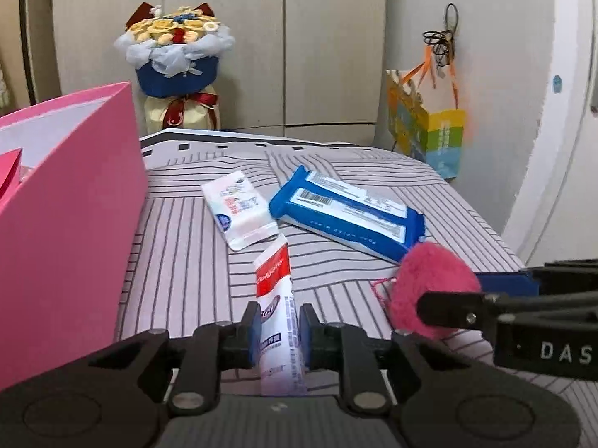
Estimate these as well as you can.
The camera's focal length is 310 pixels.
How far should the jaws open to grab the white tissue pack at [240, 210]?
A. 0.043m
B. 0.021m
A. 0.043m
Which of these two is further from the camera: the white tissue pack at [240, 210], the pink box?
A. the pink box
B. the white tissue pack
B. the white tissue pack
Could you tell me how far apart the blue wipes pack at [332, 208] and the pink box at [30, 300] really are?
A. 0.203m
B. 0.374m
A. 0.203m
